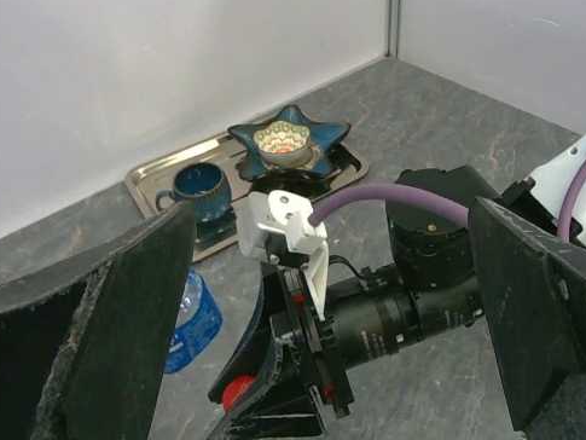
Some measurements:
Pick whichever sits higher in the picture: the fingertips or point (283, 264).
the fingertips
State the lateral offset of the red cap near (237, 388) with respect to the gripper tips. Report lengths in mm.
left 69
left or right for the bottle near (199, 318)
left
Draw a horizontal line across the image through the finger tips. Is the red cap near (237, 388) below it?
yes
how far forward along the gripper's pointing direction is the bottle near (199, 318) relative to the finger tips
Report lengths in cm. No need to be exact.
7
